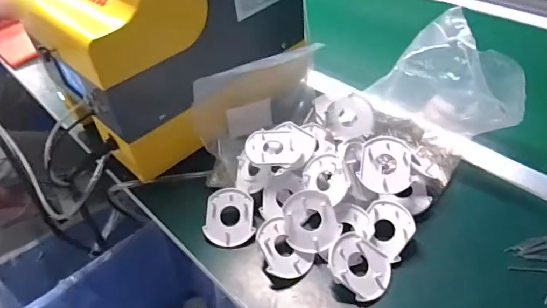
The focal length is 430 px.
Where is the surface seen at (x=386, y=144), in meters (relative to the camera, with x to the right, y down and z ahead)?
(0.138, -0.011, 0.521)

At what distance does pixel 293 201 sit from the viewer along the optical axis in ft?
1.61

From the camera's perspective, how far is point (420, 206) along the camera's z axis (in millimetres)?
507

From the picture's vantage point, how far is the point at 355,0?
51.03 inches

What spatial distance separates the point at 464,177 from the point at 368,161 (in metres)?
0.14

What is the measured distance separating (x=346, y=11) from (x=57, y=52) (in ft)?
3.24

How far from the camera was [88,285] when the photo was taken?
2.304 feet

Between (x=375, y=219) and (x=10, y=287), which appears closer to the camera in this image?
(x=375, y=219)

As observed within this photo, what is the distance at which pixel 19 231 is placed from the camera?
153.7 cm

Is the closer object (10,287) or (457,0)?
(10,287)

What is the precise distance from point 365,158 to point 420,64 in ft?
0.48

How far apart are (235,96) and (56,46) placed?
23.5cm

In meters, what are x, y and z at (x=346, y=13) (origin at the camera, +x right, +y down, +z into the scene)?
(0.229, -0.440, 1.331)

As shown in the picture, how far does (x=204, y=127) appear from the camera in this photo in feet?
1.91

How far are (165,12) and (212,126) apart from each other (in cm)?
17.0

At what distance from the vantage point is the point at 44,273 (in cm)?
113.8

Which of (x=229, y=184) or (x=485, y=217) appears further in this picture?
(x=229, y=184)

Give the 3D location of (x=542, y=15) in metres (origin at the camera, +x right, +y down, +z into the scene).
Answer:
(0.675, -0.348, 1.067)

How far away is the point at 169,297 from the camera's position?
0.86 m

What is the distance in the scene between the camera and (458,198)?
0.54 metres

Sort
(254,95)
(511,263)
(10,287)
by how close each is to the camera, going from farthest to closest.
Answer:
1. (10,287)
2. (254,95)
3. (511,263)

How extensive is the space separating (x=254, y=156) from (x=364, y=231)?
0.16 metres

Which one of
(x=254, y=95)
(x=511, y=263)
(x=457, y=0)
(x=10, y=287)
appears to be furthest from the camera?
(x=457, y=0)
